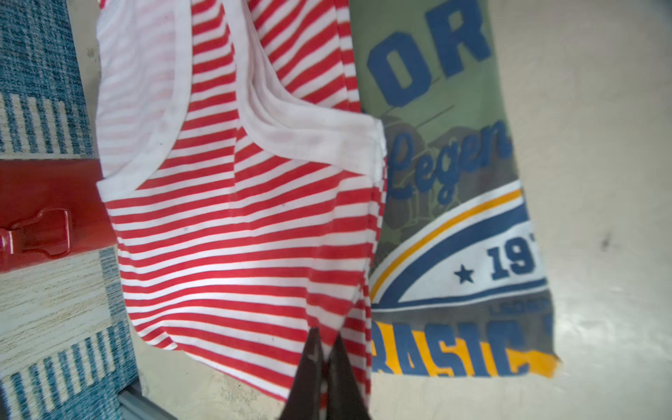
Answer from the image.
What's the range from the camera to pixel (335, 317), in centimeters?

around 8.8 centimeters

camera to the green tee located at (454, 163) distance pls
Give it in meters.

around 0.096 meters

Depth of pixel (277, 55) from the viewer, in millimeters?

around 113 millimeters

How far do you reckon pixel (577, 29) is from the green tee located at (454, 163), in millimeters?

around 72 millimeters

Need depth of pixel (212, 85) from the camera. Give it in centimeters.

around 12.4 centimeters

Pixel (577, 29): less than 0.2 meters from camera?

yes

